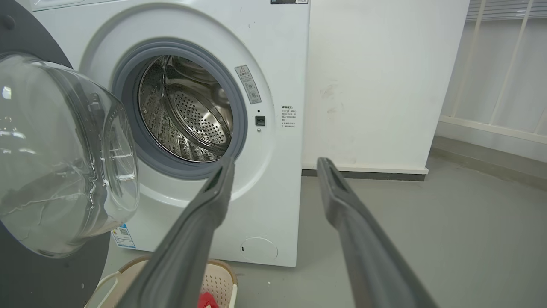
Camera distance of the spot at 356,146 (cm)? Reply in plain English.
The spot at 356,146 appears at a camera distance of 108 centimeters.

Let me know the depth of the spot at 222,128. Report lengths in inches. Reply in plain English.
The spot at 222,128 has a depth from the camera of 36 inches.

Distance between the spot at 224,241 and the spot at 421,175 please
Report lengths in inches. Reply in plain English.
The estimated distance from the spot at 421,175 to the spot at 224,241 is 42 inches.

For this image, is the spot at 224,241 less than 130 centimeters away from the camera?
yes

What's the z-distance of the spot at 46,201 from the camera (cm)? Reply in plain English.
The z-distance from the camera to the spot at 46,201 is 22 centimeters.

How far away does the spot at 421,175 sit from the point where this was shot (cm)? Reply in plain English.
Measured from the camera, the spot at 421,175 is 110 centimeters away.

